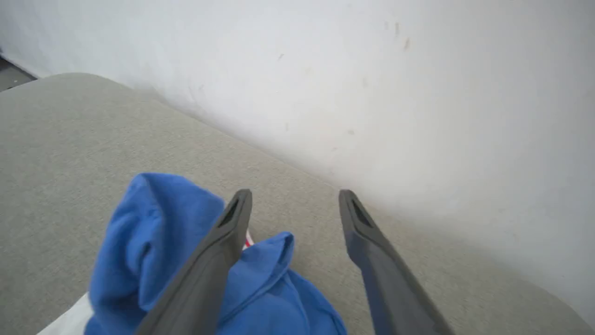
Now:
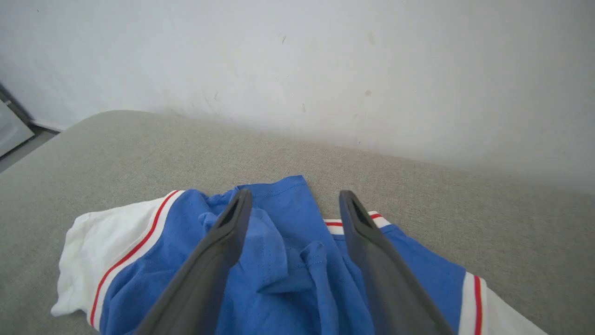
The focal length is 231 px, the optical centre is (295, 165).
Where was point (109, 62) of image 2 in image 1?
[95, 20]
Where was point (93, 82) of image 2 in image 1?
[74, 34]
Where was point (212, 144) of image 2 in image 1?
[181, 146]
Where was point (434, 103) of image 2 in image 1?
[411, 160]
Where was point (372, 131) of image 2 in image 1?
[347, 168]
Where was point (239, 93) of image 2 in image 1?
[225, 93]
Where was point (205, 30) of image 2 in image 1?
[203, 21]
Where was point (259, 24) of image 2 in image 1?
[260, 34]
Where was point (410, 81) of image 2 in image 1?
[393, 134]
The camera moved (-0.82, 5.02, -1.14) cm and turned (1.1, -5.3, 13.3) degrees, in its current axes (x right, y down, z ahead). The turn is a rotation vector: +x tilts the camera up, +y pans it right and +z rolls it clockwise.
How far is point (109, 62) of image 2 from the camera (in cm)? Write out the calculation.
Match in image 1: (95, 20)
Lens distortion: too large to triangulate
Estimated depth ~ 62.4 cm
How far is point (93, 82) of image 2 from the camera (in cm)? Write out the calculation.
Match in image 1: (74, 34)
Lens distortion: too large to triangulate
Estimated depth ~ 72.7 cm
